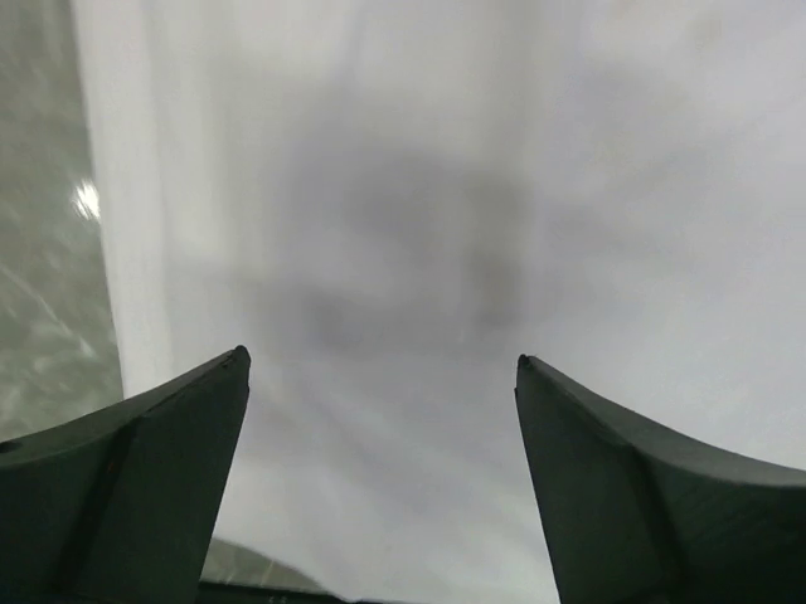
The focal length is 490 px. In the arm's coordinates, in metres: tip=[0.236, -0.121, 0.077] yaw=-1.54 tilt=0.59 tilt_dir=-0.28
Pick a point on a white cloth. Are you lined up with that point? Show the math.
White cloth: at (393, 195)
Spot straight below the gripper: (357, 299)
Offset right in the picture ≈ 0.014 m
Offset up in the picture ≈ 0.043 m
Picture right, in the arm's axes = (cos(yaw), sin(yaw)) = (cos(-1.54), sin(-1.54)) = (0.031, -1.000)
Picture up, in the arm's axes = (-sin(yaw), cos(yaw)) = (1.000, 0.031)
Move = offset right × picture right + offset up × picture up = 0.014 × (0.031, -1.000) + 0.043 × (1.000, 0.031) = (0.043, -0.013) m
Goal = tip + move = (0.236, -0.121) + (0.043, -0.013) = (0.279, -0.134) m
Length of the move = √(0.043² + (-0.013)²) = 0.045 m
Lined up (within 0.02 m)? 0.045 ≥ 0.02, so no
